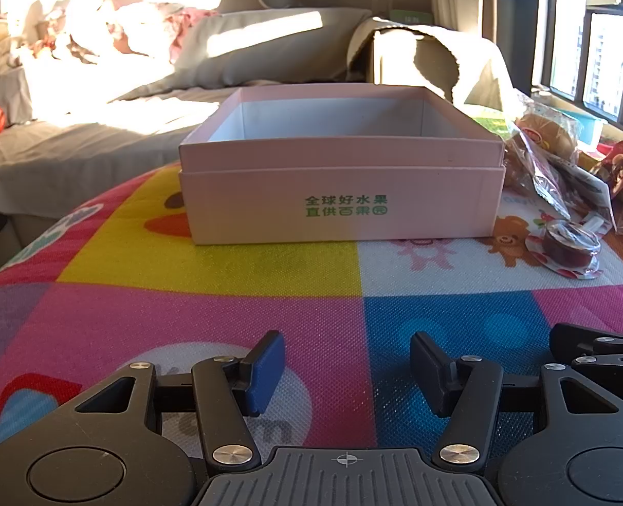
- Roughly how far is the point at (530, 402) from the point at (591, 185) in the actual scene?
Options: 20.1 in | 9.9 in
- 9.9 in
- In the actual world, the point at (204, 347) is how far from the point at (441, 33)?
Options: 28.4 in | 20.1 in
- 28.4 in
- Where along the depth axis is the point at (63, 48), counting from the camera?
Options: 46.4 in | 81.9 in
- 46.4 in
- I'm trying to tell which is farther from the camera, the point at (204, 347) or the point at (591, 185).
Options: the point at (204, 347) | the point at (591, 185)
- the point at (591, 185)
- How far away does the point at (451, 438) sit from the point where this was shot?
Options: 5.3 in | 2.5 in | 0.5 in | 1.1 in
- 2.5 in
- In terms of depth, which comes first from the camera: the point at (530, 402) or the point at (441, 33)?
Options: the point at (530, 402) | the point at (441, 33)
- the point at (530, 402)
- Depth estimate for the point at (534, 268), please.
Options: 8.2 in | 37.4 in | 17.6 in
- 8.2 in
